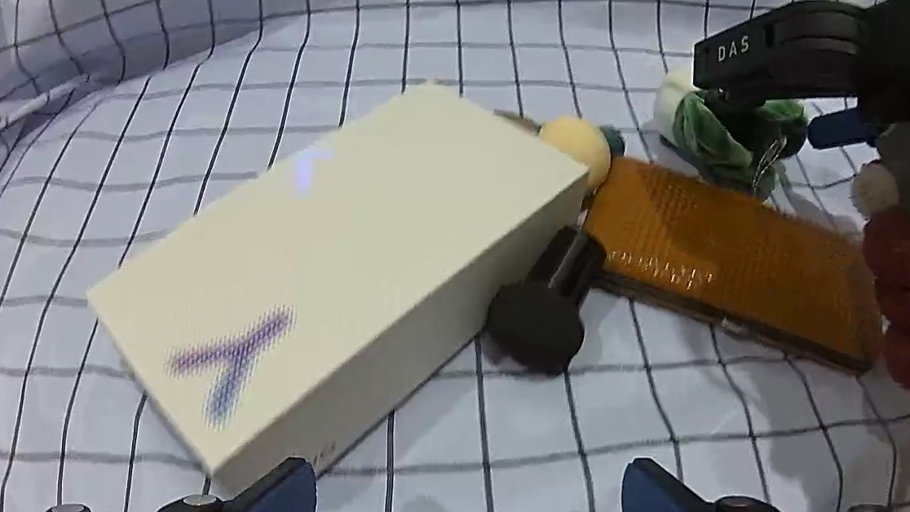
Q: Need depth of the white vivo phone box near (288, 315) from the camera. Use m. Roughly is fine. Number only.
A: 0.18
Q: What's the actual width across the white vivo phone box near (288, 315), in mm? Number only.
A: 102
